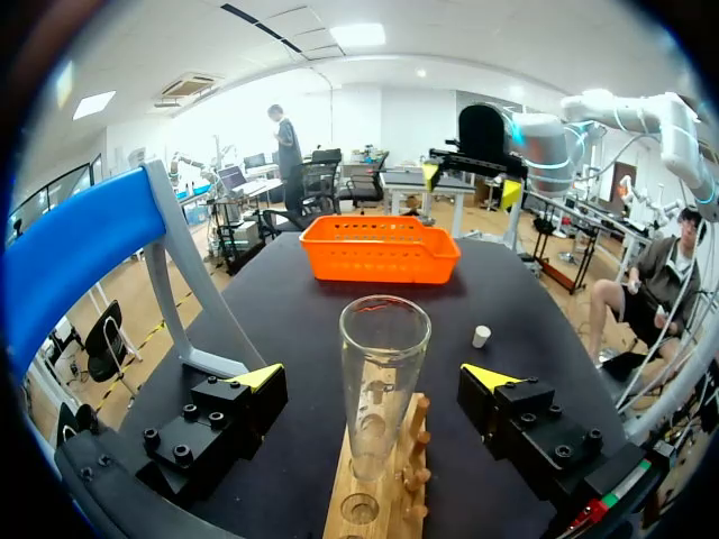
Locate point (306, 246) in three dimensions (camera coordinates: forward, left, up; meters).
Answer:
(0.409, 0.115, 0.061)

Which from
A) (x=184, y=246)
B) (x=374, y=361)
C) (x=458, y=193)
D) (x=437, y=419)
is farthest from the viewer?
(x=458, y=193)

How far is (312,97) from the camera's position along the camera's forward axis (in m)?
3.836

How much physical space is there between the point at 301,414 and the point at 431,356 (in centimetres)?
18.2

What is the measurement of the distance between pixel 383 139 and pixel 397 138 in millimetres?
283

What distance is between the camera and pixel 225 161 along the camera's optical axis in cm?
255.8

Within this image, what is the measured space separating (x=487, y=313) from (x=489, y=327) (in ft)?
0.112

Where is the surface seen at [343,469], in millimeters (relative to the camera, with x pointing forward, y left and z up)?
(115, 17, -119)

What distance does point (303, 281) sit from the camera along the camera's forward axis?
0.458 m

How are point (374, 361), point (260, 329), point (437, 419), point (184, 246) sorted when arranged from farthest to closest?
1. point (260, 329)
2. point (437, 419)
3. point (184, 246)
4. point (374, 361)

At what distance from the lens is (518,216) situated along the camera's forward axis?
6.670 feet

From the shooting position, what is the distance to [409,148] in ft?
14.487

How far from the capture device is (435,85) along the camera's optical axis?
354.0 cm

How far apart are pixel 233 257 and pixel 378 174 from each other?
1.739 meters

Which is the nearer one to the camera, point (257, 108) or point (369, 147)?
point (369, 147)

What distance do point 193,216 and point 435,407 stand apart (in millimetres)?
5156

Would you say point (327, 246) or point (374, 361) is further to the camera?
point (327, 246)

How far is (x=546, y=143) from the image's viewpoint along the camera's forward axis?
0.295m

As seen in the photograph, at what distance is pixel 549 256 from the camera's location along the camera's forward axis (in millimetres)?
2418

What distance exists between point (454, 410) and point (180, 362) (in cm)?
38.6

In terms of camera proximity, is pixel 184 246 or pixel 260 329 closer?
pixel 184 246

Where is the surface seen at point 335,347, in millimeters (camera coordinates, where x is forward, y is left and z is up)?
(319, 49, -92)

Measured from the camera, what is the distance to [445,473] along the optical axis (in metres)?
0.166
